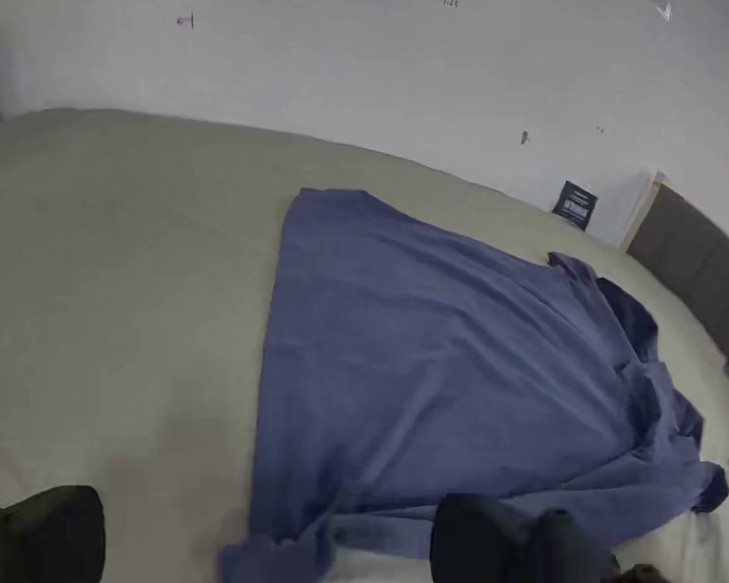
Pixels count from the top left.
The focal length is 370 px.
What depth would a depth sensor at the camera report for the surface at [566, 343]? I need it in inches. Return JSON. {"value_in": 15.6}
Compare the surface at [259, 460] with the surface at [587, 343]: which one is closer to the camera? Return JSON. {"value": "surface at [259, 460]"}
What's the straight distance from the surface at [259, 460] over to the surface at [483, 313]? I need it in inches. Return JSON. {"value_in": 10.8}
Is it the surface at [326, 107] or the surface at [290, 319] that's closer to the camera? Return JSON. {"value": "surface at [290, 319]"}
